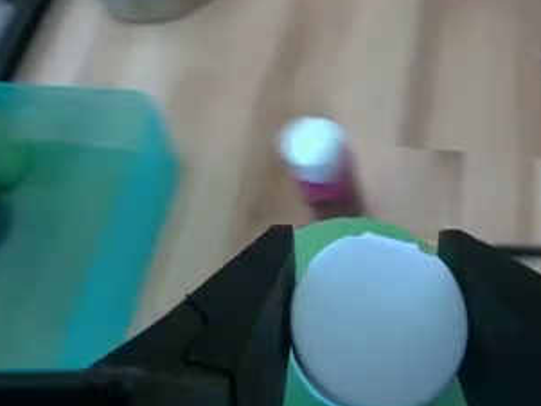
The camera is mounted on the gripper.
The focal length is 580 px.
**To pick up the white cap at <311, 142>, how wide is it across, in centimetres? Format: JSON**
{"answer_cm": 3}

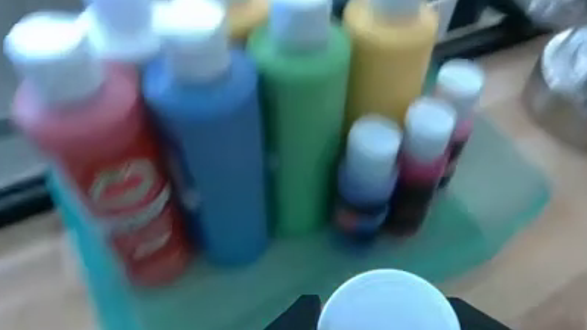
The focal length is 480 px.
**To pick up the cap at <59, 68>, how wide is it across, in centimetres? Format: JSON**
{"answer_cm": 3}

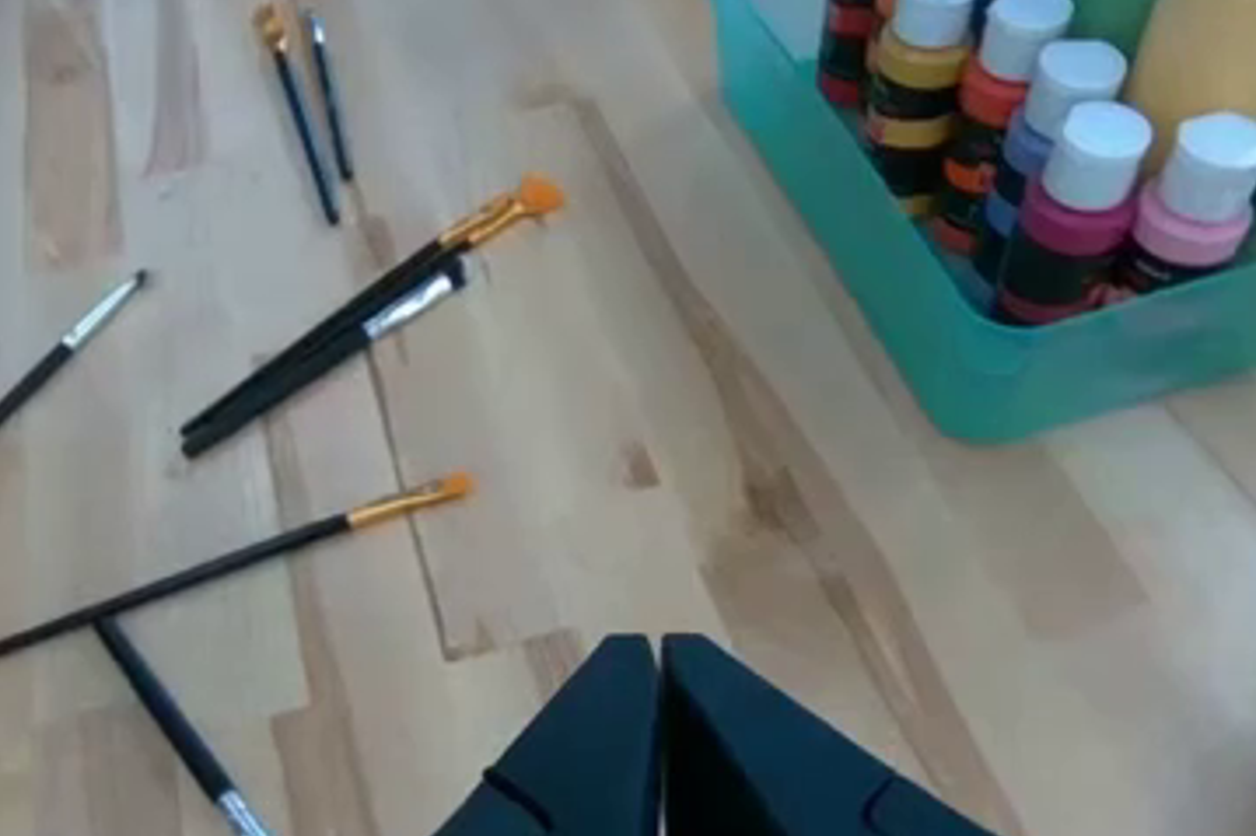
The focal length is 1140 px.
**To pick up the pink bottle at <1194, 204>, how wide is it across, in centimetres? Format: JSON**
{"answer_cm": 3}

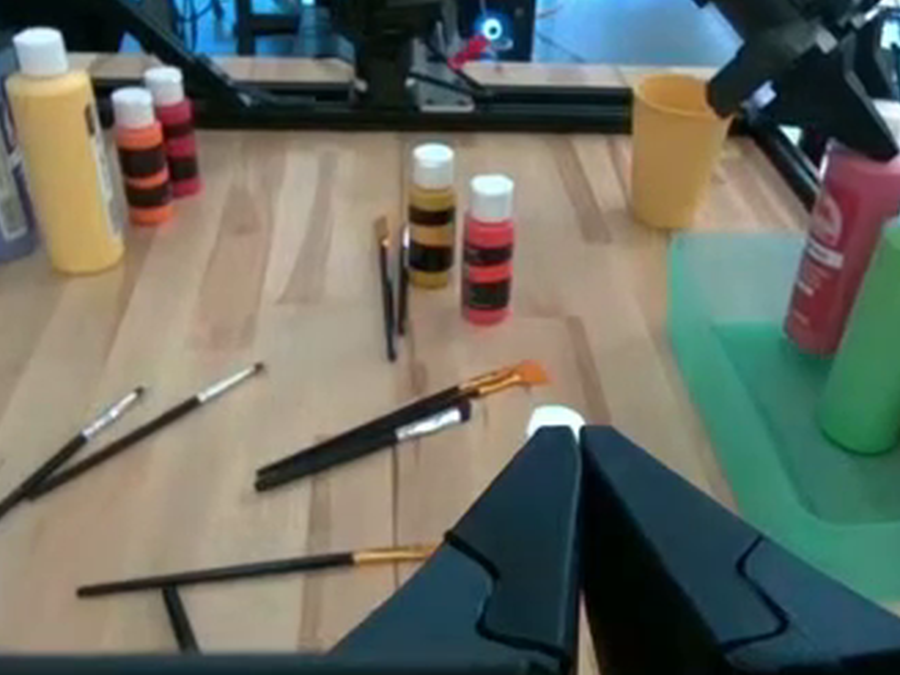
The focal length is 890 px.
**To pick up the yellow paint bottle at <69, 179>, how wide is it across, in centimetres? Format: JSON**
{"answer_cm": 5}

